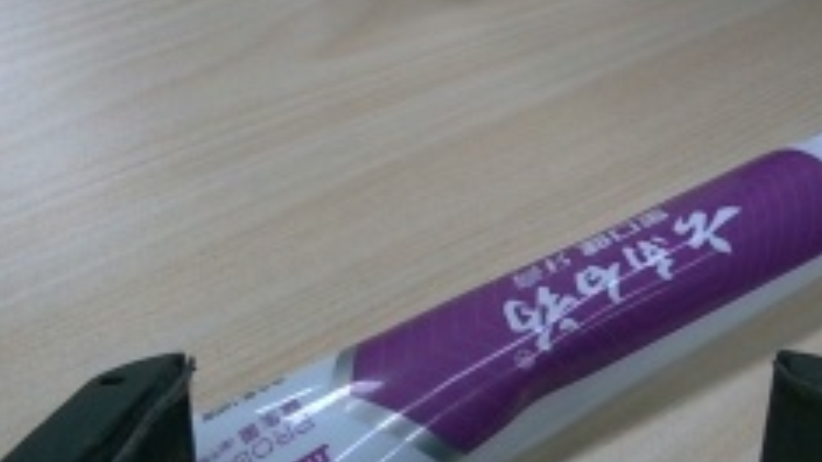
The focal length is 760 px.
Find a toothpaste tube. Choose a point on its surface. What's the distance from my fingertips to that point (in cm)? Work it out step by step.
Where the fingertips would meet: at (484, 390), depth ≈ 11.4 cm
Toothpaste tube: at (365, 435), depth ≈ 12.7 cm
Ahead = object depth − fingertip depth = 12.7 − 11.4 = 1.3 cm
Right of the fingertips ≈ -1.9 cm
Down from the fingertips ≈ 0.8 cm
Distance = √(ahead² + right² + down²) = √(1.3² + (-1.9)² + 0.8²) = 2.4 cm
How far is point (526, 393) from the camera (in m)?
0.14
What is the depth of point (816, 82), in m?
0.23
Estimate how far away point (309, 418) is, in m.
0.13
